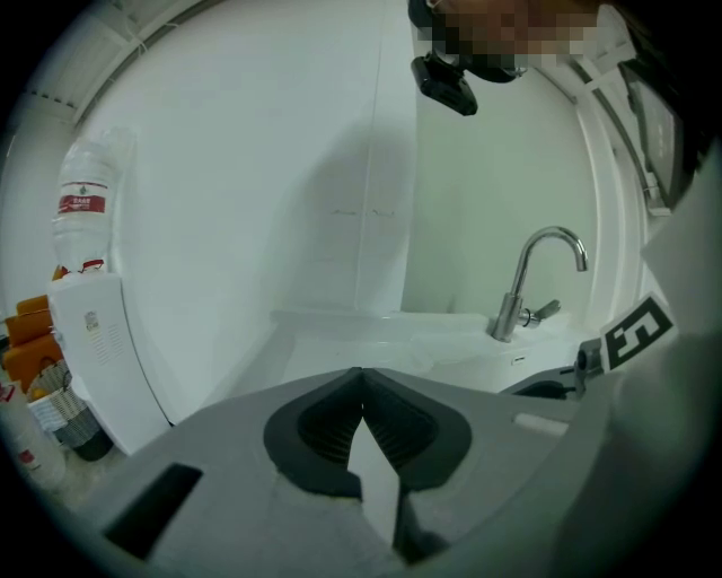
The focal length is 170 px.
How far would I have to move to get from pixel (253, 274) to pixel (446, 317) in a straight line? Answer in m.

0.419

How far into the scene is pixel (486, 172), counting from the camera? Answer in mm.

455

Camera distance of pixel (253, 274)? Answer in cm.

31.8

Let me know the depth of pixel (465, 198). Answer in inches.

18.5

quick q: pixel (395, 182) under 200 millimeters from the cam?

no

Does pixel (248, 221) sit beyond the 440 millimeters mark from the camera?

no

